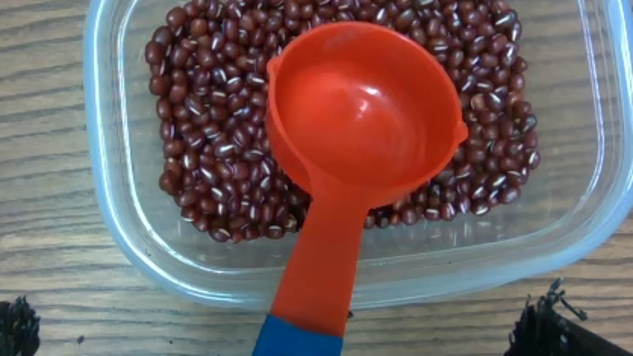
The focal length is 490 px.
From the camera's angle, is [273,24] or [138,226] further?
[273,24]

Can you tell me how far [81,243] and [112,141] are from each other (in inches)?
3.56

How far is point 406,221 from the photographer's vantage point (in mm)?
188

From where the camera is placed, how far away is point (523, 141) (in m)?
0.184

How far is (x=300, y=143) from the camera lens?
161 millimetres

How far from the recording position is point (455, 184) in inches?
7.39

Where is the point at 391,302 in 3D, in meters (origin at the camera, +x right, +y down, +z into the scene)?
(0.021, 0.036, 0.146)

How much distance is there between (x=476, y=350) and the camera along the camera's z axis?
0.220m

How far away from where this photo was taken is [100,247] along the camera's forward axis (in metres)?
0.205

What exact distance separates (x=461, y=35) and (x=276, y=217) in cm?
9.5

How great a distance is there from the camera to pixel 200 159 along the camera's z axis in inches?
6.73

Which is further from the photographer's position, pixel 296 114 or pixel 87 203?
pixel 87 203

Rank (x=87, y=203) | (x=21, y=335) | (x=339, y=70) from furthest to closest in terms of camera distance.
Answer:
1. (x=87, y=203)
2. (x=339, y=70)
3. (x=21, y=335)

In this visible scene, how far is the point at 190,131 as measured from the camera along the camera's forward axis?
169mm

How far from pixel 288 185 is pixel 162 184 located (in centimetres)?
4.6

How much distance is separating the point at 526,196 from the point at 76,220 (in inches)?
7.66

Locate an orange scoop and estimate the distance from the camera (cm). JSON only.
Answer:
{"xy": [365, 120], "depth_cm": 17.7}

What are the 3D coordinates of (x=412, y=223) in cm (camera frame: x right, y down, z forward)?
(3.5, 1.7, 18.9)
